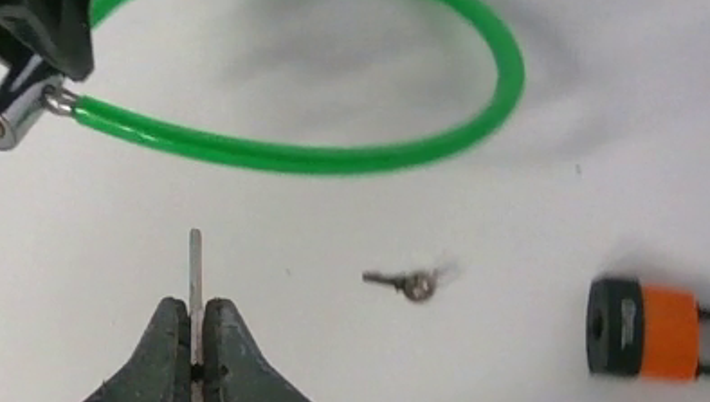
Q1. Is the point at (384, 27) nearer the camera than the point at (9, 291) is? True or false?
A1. false

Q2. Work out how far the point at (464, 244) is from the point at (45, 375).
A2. 22.1 centimetres

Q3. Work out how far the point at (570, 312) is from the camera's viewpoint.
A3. 40.0 centimetres

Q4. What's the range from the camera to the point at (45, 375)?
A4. 36.8 centimetres

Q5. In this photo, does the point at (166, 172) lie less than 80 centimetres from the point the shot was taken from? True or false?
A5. true

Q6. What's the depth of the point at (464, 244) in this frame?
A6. 40.6 centimetres

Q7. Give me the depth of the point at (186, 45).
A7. 42.8 centimetres

